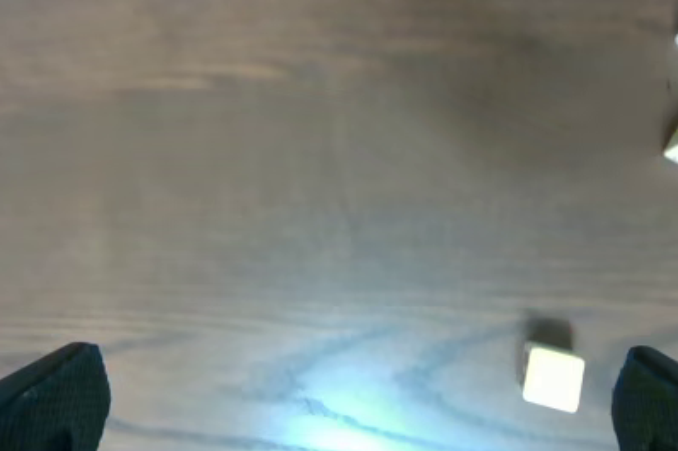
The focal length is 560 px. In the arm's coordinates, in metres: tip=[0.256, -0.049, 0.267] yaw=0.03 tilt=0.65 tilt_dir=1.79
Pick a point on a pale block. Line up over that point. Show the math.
Pale block: at (552, 370)
Going straight down, the gripper lands at: (413, 304)
Offset right in the picture: about 0.081 m
Offset up in the picture: about -0.034 m
Picture right, in the arm's axes = (cos(yaw), sin(yaw)) = (cos(0.03), sin(0.03)) = (1.000, 0.030)
Picture up, in the arm's axes = (-sin(yaw), cos(yaw)) = (-0.030, 1.000)
Move = offset right * picture right + offset up * picture up = 0.081 * (1.000, 0.030) + (-0.034) * (-0.030, 1.000) = (0.082, -0.032) m
Goal = tip + move = (0.256, -0.049) + (0.082, -0.032) = (0.338, -0.081) m
Distance to move = sqrt(0.082^2 + (-0.032)^2) = 0.088 m
Lined up before moving (within 0.02 m)? 0.088 >= 0.02, so no
